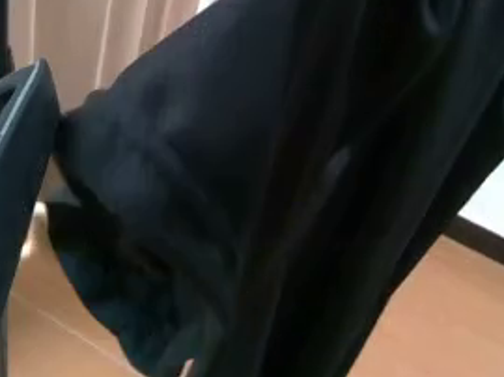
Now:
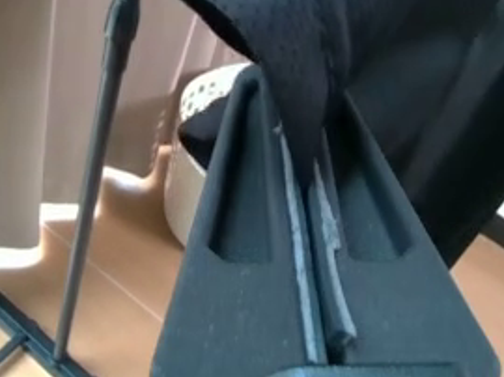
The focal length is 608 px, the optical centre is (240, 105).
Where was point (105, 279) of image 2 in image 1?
[46, 318]
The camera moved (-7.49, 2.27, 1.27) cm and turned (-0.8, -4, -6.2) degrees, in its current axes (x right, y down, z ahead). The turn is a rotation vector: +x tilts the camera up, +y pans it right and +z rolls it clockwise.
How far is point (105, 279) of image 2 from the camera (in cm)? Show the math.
In image 1: (46, 318)
Lens distortion: small
Corrected for the turn = (46, 318) rotated by (0.8, 4, 6.2) degrees = (72, 285)
Shift in x = 72 − 105 = -33 px
Pixels from centre = 72 − 240 = -168 px
Depth = (focal length × move right − pixels from centre × move ahead) ÷ shift = (608 × (-7.49) − (-168) × 1.27) ÷ (-33) = (-4553.92 − (-213.36)) ÷ (-33) = -4340.56 ÷ (-33) = 131.5 cm
